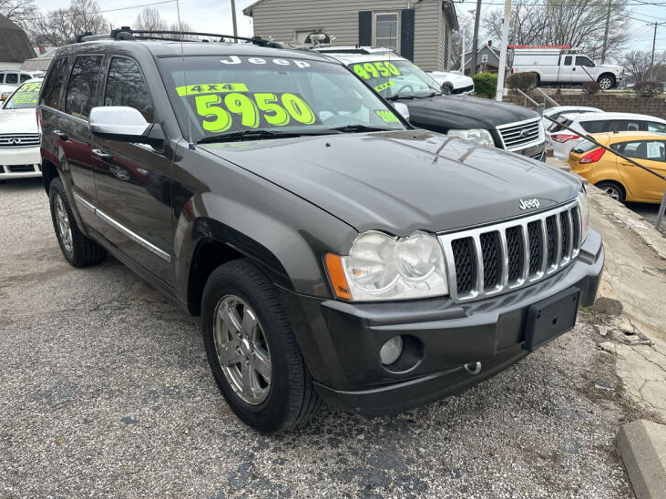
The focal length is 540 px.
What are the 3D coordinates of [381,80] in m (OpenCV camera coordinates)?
(0.66, -2.31, 7.49)

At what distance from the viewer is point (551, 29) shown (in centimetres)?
5682

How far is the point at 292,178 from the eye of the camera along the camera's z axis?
90.4 inches

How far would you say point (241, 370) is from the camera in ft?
8.45

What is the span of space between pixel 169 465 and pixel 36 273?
3171 millimetres

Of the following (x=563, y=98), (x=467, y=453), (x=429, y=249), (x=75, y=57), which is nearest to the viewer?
(x=429, y=249)

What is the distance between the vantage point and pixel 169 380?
10.1 ft

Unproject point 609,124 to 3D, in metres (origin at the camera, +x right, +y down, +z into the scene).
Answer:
(6.12, -2.77, 12.11)

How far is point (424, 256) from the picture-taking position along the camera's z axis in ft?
6.71

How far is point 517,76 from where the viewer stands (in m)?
28.8

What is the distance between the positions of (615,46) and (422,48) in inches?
1766

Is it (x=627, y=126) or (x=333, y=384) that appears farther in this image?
(x=627, y=126)

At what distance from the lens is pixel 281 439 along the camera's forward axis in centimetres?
256

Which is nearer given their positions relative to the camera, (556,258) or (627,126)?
(556,258)

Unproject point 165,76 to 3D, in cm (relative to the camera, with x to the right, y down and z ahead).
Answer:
(-93, -97, 304)

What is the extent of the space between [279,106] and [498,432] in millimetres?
2148

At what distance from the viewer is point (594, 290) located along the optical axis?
2654 millimetres

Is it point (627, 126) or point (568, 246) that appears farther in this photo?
point (627, 126)

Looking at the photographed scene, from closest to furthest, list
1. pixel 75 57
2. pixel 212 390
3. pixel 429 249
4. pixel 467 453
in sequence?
1. pixel 429 249
2. pixel 467 453
3. pixel 212 390
4. pixel 75 57

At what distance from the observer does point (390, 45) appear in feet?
74.6

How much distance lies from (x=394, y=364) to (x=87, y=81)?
317cm

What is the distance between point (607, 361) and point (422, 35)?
2074 centimetres

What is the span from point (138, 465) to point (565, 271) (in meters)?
2.12
